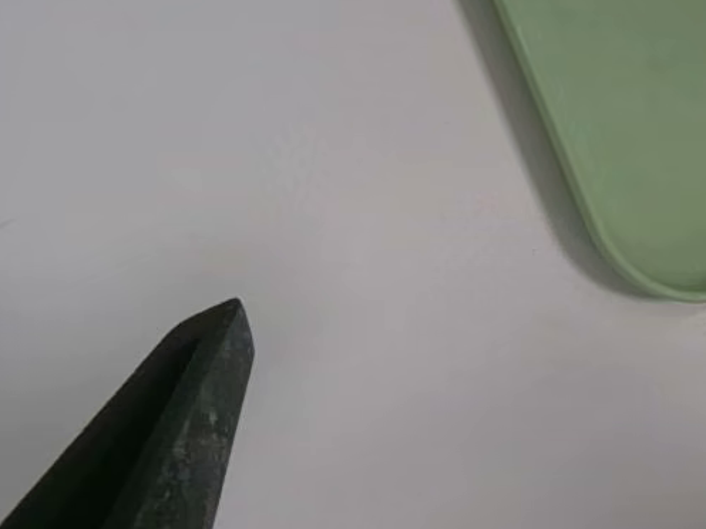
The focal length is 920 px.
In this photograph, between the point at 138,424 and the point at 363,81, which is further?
the point at 363,81

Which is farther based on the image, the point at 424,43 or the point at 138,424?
the point at 424,43

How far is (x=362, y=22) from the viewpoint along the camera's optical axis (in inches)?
10.64

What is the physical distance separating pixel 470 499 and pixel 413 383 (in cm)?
3.8

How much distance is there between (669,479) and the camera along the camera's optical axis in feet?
0.857

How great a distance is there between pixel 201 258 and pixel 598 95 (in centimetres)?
12.3

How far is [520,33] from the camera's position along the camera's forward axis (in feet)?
0.867

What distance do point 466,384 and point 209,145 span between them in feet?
0.315

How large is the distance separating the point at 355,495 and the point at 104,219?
0.327 ft

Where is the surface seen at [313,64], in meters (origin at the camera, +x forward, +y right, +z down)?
(0.268, -0.009, -0.055)

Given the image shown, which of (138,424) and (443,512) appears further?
(443,512)

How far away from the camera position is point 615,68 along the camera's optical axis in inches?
10.64

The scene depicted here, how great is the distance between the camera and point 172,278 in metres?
0.260

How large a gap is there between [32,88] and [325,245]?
0.278 feet

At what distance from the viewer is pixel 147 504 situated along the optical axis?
0.091 meters

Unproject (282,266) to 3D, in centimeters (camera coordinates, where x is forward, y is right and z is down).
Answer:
(26.2, -1.8, 0.1)

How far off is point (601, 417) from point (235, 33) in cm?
14.9

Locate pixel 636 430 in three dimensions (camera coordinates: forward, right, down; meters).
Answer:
(0.262, 0.085, 0.049)

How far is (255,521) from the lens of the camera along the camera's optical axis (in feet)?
0.833

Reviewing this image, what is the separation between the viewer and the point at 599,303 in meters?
0.266

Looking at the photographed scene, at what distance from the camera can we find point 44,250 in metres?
0.259
